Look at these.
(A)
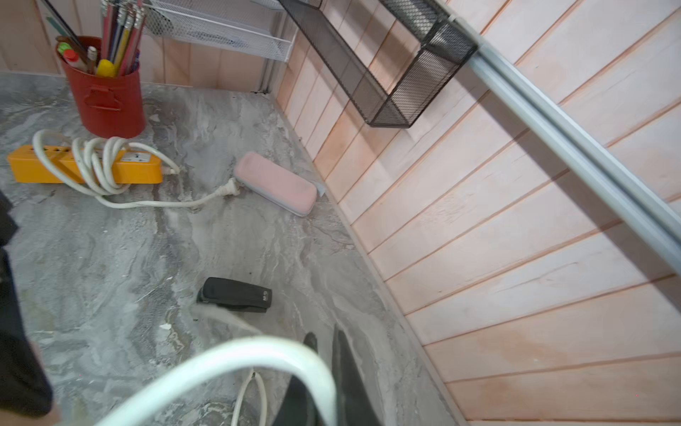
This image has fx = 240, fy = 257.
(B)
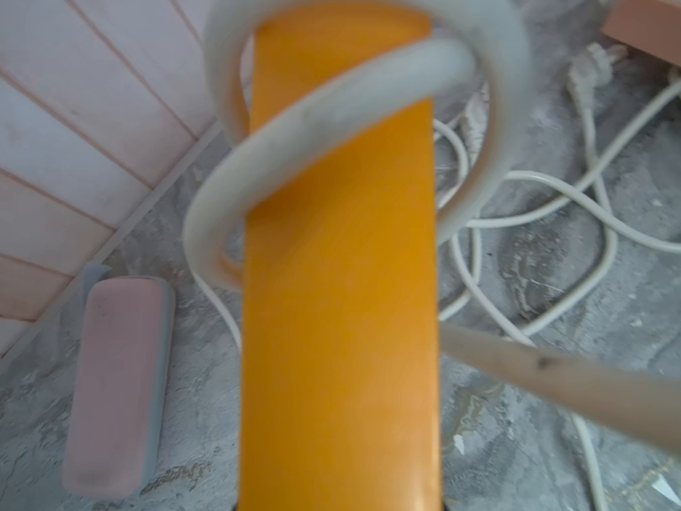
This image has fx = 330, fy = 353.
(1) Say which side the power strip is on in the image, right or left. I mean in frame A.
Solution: Left.
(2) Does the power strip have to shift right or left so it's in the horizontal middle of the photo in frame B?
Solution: Left.
